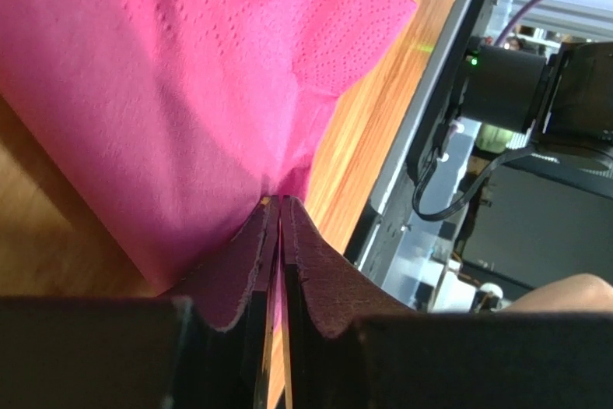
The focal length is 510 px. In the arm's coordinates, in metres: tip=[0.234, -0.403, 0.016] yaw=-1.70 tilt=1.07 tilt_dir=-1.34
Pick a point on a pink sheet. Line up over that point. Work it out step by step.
Pink sheet: pixel (170, 24)
Spot straight below the gripper: (254, 198)
Error right in the picture ≈ -0.035 m
Error up in the picture ≈ 0.065 m
Picture right, in the arm's axes = (cos(yaw), sin(yaw)) = (cos(-1.70), sin(-1.70)) = (-0.129, -0.992)
Picture up, in the arm's axes = (-sin(yaw), cos(yaw)) = (0.992, -0.129)
Move = error right * picture right + error up * picture up = -0.035 * (-0.129, -0.992) + 0.065 * (0.992, -0.129) = (0.069, 0.026) m
Target = tip + move = (0.234, -0.403) + (0.069, 0.026) = (0.303, -0.377) m
Length of the move = sqrt(0.069^2 + 0.026^2) = 0.074 m
Lined up to begin with (within 0.02 m)? 0.074 >= 0.02, so no
